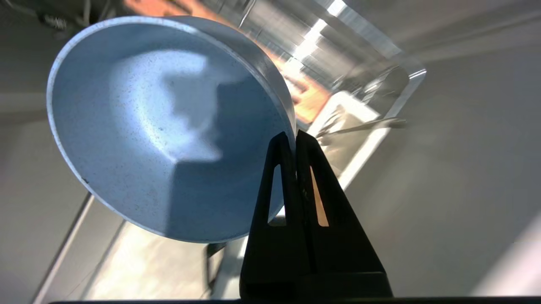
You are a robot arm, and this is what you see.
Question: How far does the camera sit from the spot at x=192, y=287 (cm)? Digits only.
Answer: 101

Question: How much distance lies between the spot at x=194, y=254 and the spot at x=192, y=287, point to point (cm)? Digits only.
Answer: 14

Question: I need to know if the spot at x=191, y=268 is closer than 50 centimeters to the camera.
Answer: No.

